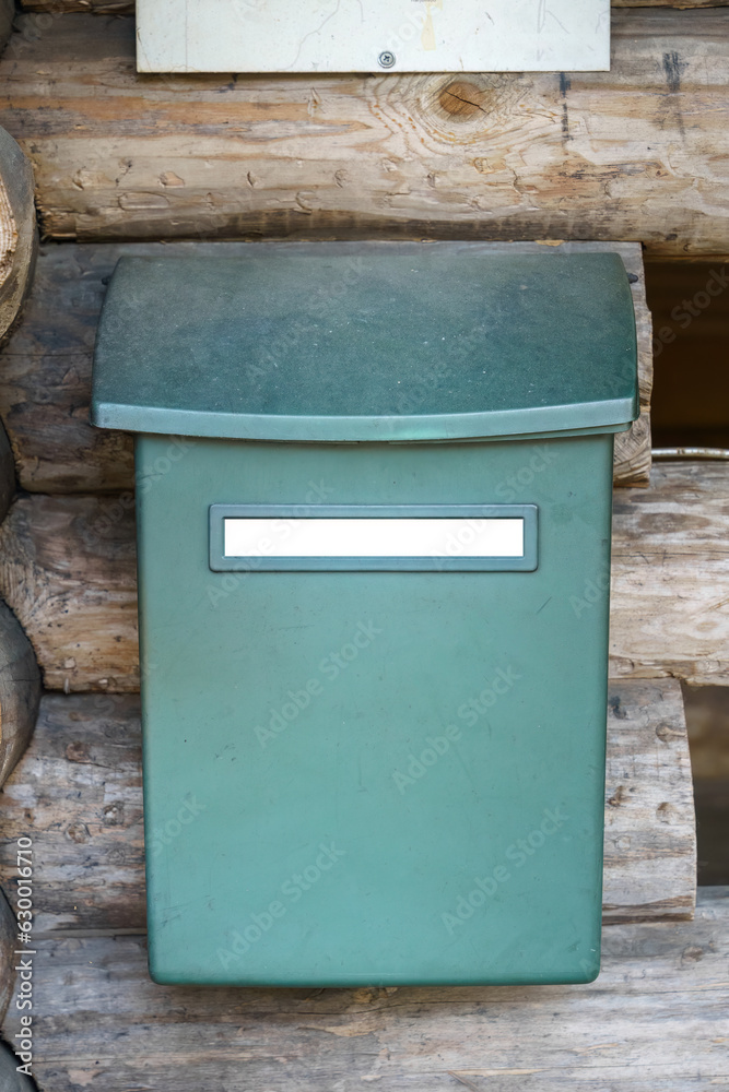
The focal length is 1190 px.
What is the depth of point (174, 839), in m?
0.63
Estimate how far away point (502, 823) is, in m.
0.63
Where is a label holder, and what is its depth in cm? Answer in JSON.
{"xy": [373, 560], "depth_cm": 61.1}
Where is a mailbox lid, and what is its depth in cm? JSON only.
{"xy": [366, 344], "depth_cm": 62.6}
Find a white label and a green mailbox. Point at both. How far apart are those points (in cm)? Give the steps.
White label: at (374, 538), depth ~ 61.2 cm
Green mailbox: at (371, 604), depth ~ 61.2 cm
Difference across the image ~ 3.4 cm
Depth difference = 61.2 - 61.2 = 0.0 cm
Straight-line distance = sqrt(difference across the image**2 + depth difference**2) = sqrt(3.4**2 + 0.0**2) = 3.4 cm
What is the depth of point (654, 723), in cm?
74.9
